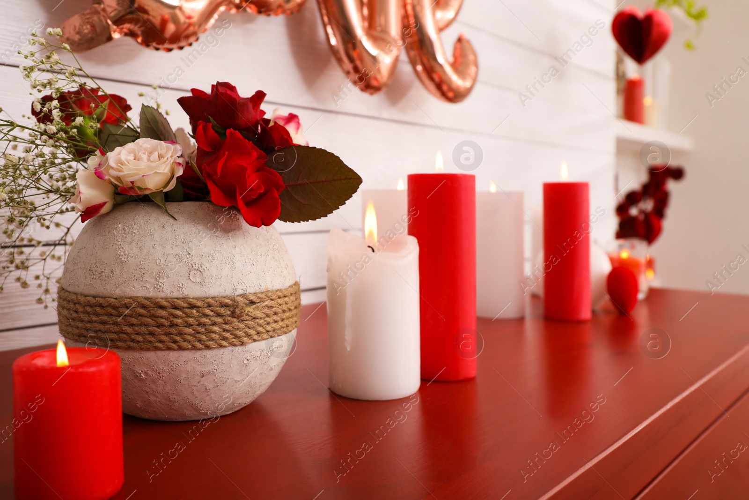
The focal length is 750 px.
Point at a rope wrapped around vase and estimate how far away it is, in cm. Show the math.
Pixel: (178, 320)
Opposite edges: (59, 322), (297, 316)
Apparent span = sqrt((297 - 59)^2 + (322 - 316)^2) = 238 px
Actual span ≈ 17.1 cm
Distance = focal length * actual span / apparent span = 750 * 17.1 / 238 = 53.9 cm
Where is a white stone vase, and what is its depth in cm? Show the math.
Pixel: (179, 273)
Opposite edges: (137, 202), (234, 411)
Apparent span = sqrt((234 - 137)^2 + (411 - 202)^2) = 230 px
Actual span ≈ 16.9 cm
Distance = focal length * actual span / apparent span = 750 * 16.9 / 230 = 55.1 cm
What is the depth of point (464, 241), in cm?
67.8
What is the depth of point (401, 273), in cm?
61.9
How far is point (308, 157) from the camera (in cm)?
58.8
